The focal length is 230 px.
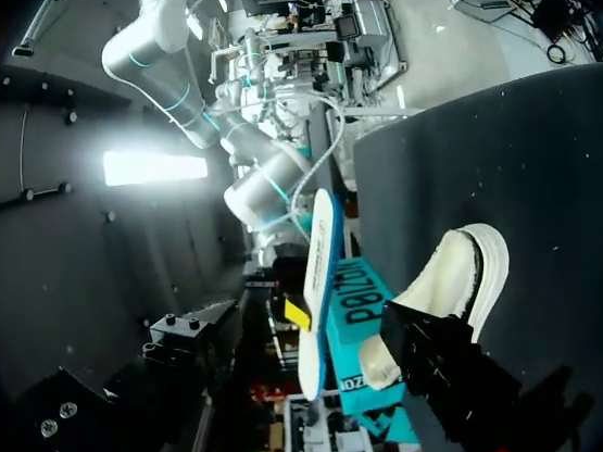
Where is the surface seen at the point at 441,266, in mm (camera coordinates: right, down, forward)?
(148, 43, 208)

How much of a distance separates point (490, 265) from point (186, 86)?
664mm

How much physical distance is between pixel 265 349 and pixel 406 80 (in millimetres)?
4986

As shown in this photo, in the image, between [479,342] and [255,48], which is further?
[255,48]

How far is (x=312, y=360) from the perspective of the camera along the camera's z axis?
0.691ft

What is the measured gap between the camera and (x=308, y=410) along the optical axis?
6.209ft

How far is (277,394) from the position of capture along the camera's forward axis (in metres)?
2.095

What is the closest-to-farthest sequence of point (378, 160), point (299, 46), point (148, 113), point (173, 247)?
1. point (378, 160)
2. point (299, 46)
3. point (148, 113)
4. point (173, 247)

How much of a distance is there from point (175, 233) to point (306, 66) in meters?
3.934

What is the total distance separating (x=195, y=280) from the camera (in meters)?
4.576

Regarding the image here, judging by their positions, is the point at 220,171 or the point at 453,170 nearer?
the point at 453,170

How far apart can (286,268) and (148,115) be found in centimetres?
386.8

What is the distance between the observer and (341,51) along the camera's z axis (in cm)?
180.3

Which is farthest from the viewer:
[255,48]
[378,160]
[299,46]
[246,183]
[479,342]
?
[299,46]

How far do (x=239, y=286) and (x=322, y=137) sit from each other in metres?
5.165

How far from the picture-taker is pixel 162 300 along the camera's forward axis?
2959mm

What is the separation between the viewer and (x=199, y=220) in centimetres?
515.4

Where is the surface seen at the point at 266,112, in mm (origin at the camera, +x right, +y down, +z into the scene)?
(-376, -1189, 2183)

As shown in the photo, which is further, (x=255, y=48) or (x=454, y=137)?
(x=255, y=48)

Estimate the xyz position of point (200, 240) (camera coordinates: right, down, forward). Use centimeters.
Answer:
(-242.2, 34.7, 512.2)

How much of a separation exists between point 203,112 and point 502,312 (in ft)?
2.531

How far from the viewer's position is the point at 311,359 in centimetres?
21.4

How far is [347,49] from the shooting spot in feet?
5.559
